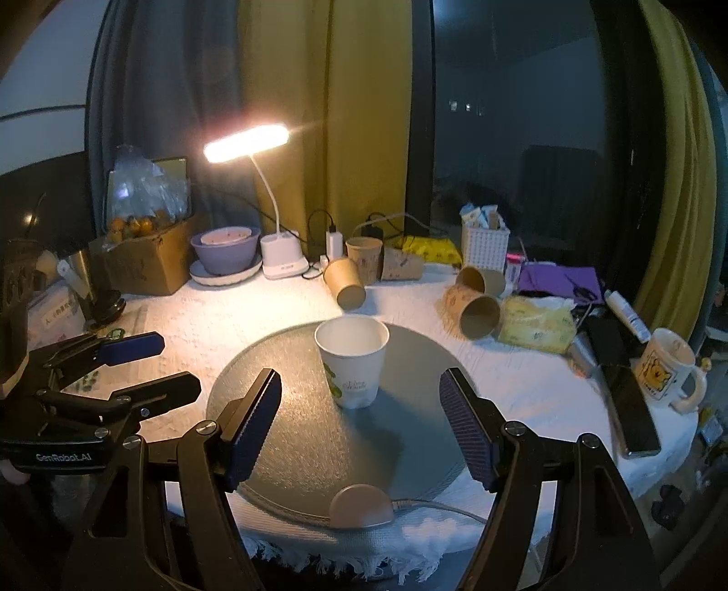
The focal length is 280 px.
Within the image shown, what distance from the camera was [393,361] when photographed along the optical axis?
0.358 m

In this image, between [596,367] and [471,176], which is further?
[471,176]

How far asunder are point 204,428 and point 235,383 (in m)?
0.275

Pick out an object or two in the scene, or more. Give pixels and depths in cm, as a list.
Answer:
- lit desk lamp [245, 143]: 39.7 cm
- white paper cup [352, 366]: 25.0 cm
- round grey mat [282, 436]: 25.1 cm
- cloth-covered table [218, 318]: 44.1 cm

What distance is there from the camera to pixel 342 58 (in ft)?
1.363

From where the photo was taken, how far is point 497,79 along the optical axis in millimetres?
513

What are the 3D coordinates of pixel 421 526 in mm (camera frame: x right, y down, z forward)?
(49, 188, 169)

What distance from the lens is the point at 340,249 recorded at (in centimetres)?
60.2

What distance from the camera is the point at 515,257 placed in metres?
0.558

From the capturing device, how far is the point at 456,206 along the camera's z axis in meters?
0.678

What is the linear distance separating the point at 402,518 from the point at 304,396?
0.175m

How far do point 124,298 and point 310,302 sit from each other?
44.1cm

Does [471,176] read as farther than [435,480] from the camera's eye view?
Yes

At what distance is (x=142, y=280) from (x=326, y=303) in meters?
0.415

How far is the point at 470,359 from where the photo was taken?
1.179 feet

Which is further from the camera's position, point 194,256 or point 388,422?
point 194,256

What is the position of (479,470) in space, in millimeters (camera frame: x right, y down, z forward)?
(36, 53, 69)

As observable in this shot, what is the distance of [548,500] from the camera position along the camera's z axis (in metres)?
0.164
